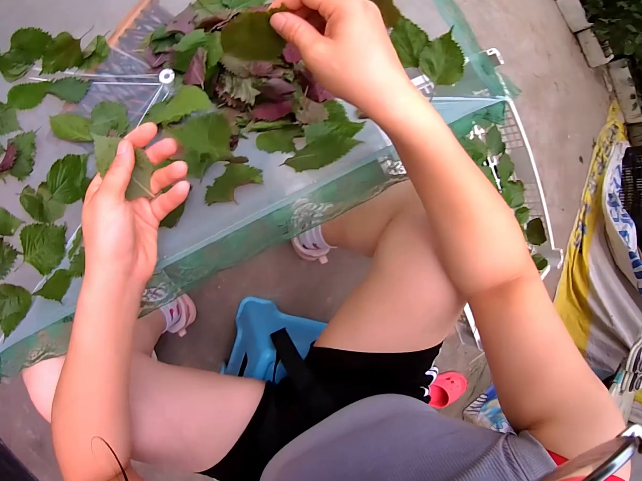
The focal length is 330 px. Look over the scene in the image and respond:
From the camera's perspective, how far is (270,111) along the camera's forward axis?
39.7cm

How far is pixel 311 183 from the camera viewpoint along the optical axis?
29.3 cm

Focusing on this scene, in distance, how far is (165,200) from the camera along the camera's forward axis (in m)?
0.250

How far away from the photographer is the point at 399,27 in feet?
1.160

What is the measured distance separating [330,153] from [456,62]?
0.212 meters

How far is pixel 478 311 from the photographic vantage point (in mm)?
303

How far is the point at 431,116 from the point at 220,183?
0.738 ft

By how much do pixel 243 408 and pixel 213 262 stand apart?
10.57 inches

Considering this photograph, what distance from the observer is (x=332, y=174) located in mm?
293

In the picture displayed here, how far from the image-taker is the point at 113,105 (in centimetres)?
39.3

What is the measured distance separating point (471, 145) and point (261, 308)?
613 mm

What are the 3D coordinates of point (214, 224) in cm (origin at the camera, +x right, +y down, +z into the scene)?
(-9.7, -1.4, 28.6)

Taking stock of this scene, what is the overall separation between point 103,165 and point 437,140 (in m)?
0.263

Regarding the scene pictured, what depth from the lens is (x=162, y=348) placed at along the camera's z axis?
0.721m

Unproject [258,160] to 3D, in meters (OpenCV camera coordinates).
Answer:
(-0.070, -0.090, 0.354)

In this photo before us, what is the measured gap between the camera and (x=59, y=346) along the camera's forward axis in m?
0.236

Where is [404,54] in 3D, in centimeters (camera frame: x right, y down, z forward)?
(11.5, -24.2, 36.8)

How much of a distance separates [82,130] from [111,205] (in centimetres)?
31.2
